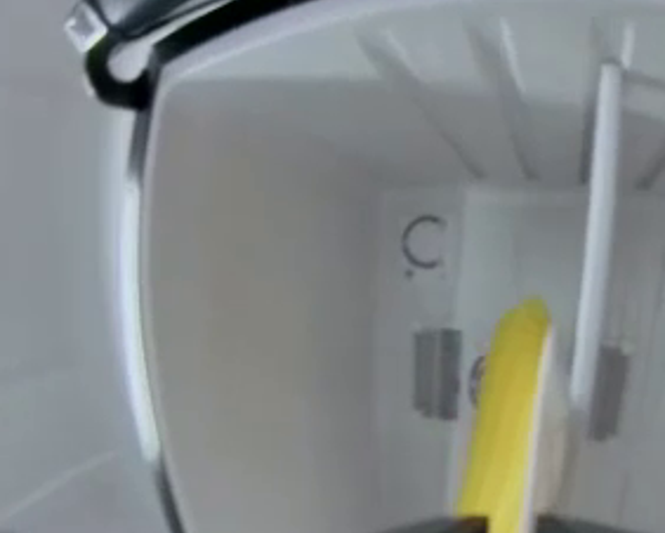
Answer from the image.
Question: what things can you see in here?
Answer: a yellow and white object, a pale bar, grey vent-like panels, a circular mark, and dark gripper tips at the bottom edge.

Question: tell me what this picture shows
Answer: it's a blurry close-up looking into a white, fridge-like compartment, with a long yellow and white object near the bottom.

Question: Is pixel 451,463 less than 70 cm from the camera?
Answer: yes

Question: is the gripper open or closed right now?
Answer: looks closed around something

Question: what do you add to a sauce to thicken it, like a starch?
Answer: cornstarch or flour

